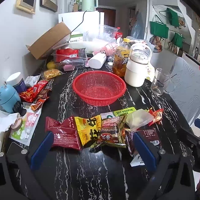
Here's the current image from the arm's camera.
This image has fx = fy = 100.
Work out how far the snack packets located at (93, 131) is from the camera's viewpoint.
21.0 cm.
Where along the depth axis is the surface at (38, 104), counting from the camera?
27.8 cm.
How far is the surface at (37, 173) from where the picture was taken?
13.7 cm.
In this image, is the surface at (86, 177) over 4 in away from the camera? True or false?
True.
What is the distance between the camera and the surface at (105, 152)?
20.5 cm.
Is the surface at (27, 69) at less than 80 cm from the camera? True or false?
True.
